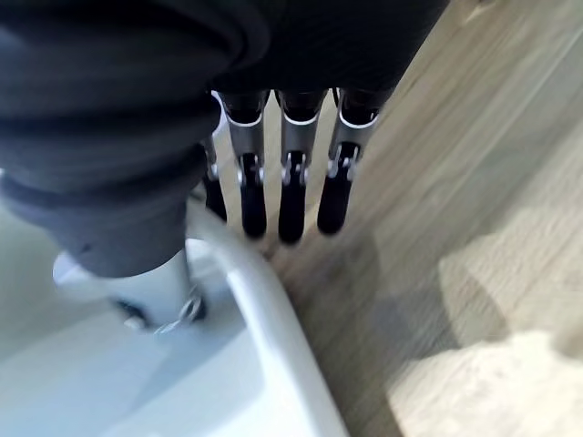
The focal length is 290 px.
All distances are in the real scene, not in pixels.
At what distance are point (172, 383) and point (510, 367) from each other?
6.20 inches

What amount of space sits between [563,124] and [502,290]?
0.264 ft

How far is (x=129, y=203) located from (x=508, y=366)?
0.445 feet

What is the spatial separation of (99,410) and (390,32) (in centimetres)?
21.3

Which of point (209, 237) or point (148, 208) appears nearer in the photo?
point (148, 208)

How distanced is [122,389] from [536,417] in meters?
0.192

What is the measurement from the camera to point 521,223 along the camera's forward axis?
120 millimetres

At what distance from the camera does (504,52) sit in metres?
0.154

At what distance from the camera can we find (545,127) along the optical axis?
0.424 ft

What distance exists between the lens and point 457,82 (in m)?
0.163

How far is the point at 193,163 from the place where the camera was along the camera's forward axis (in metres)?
0.068

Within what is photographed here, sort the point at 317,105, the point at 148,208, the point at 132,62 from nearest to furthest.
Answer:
the point at 132,62 < the point at 148,208 < the point at 317,105

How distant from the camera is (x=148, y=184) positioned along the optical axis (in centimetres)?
6.3

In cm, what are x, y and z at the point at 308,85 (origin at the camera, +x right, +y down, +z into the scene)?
(0.8, -3.8, 7.4)

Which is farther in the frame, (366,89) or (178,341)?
(178,341)

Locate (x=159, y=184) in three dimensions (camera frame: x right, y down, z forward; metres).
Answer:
(-0.026, -0.011, 0.064)

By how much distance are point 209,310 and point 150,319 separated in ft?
0.157

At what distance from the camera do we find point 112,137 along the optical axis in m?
0.051

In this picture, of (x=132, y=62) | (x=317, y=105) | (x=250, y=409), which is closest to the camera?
(x=132, y=62)

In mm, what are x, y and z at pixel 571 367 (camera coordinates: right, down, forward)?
(99, 45, 95)

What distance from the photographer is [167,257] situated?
0.096 m

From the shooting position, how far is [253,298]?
0.103m
